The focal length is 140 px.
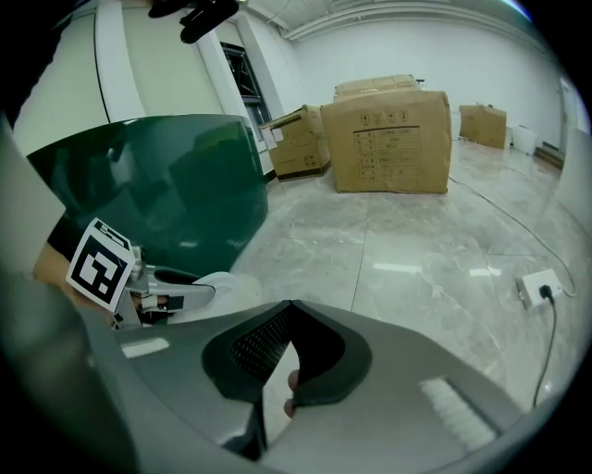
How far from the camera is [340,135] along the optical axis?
0.522 metres

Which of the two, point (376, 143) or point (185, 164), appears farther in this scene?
point (376, 143)

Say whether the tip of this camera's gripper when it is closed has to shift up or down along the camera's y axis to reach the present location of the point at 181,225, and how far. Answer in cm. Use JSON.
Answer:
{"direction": "up", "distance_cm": 8.0}

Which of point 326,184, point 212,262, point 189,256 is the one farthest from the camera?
point 326,184

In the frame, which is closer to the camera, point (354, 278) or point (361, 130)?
point (354, 278)

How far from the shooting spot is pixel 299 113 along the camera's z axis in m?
0.782

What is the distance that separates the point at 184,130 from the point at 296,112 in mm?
824

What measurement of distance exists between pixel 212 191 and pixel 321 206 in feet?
1.585

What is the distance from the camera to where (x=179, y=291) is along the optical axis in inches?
5.47

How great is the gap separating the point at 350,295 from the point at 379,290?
0.073 metres

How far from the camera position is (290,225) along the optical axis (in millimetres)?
635

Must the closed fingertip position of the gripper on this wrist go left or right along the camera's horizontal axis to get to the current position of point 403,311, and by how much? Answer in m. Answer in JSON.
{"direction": "right", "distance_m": 0.244}

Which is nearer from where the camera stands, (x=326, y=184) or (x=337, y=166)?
(x=337, y=166)

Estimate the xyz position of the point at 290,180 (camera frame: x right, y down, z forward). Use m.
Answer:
(-0.027, -0.480, 1.200)

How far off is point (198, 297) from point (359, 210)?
1.963ft

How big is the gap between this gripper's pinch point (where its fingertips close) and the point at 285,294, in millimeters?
288

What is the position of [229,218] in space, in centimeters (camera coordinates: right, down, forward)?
(-24.3, -6.1, 50.4)

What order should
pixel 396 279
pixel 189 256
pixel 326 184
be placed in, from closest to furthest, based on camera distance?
pixel 396 279 → pixel 189 256 → pixel 326 184

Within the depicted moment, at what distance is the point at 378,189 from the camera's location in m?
0.605

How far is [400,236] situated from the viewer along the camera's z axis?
15.22 inches

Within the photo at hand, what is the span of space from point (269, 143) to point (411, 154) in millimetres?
1013

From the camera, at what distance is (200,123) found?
31.5cm

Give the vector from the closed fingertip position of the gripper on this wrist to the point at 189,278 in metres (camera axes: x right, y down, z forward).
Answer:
(-0.165, 0.018, 0.088)

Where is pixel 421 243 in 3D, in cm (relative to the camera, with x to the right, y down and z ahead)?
(38.4, 2.4, 33.9)

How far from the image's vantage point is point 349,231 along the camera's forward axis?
48.2cm

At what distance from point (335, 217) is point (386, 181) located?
0.306 meters

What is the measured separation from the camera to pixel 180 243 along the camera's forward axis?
0.328 m
